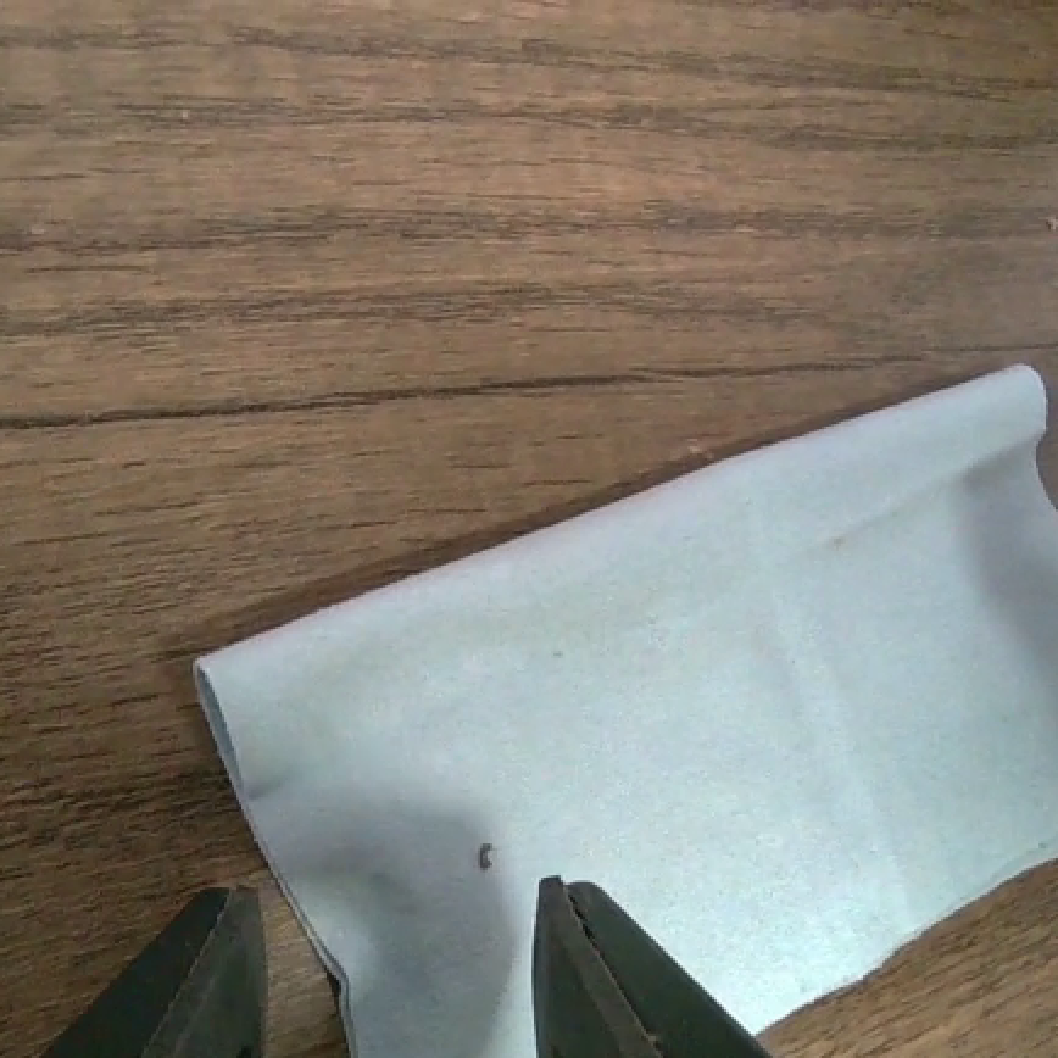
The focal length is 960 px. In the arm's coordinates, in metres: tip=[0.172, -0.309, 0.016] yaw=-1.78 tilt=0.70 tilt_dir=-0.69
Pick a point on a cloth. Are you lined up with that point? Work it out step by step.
Cloth: pixel (793, 695)
Going straight down, the gripper lands at: (374, 928)
Gap right in the image ≈ 0.059 m
Gap up in the image ≈ 0.026 m
Image right, in the arm's axes = (cos(yaw), sin(yaw)) = (cos(-1.78), sin(-1.78)) = (-0.208, -0.978)
Image up, in the arm's axes = (-sin(yaw), cos(yaw)) = (0.978, -0.208)
Move = gap right × image right + gap up × image up = 0.059 × (-0.208, -0.978) + 0.026 × (0.978, -0.208) = (0.013, -0.063) m
New position = tip + move = (0.172, -0.309) + (0.013, -0.063) = (0.185, -0.372) m
Length of the move = √(0.013² + (-0.063)²) = 0.064 m
Lined up (within 0.02 m)? 0.064 ≥ 0.02, so no
